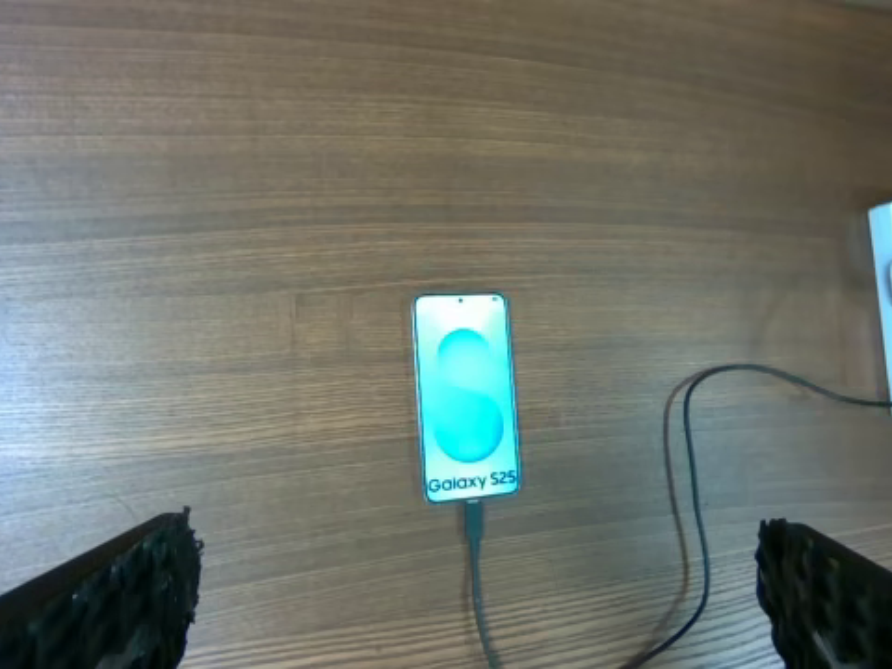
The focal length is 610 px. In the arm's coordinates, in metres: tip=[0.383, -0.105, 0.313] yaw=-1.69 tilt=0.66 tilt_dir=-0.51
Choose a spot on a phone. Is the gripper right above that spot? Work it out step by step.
Phone: pixel (471, 446)
Spot straight below the gripper: (345, 453)
Error right in the image ≈ 0.086 m
Error up in the image ≈ 0.005 m
Image right, in the arm's axes = (cos(yaw), sin(yaw)) = (cos(-1.69), sin(-1.69)) = (-0.119, -0.993)
Image up, in the arm's axes = (-sin(yaw), cos(yaw)) = (0.993, -0.119)
Move = error right × image right + error up × image up = 0.086 × (-0.119, -0.993) + 0.005 × (0.993, -0.119) = (-0.005, -0.086) m
Goal = tip + move = (0.383, -0.105) + (-0.005, -0.086) = (0.378, -0.191) m
Length of the move = √((-0.005)² + (-0.086)²) = 0.086 m
Lined up (within 0.02 m)? 0.086 ≥ 0.02, so no
